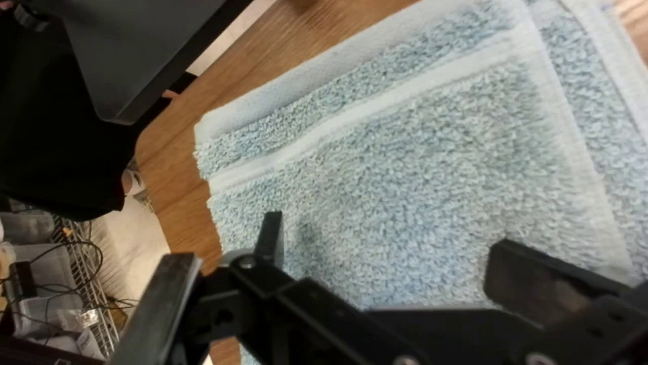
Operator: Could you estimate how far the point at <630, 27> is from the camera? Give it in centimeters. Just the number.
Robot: 13.1
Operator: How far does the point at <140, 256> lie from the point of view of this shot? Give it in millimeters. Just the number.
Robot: 1156
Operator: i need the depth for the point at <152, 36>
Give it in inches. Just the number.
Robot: 9.5
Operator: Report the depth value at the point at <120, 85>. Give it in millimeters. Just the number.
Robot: 254
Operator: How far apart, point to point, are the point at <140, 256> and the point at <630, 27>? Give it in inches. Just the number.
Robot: 49.7
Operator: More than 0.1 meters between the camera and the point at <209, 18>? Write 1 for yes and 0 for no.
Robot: 1
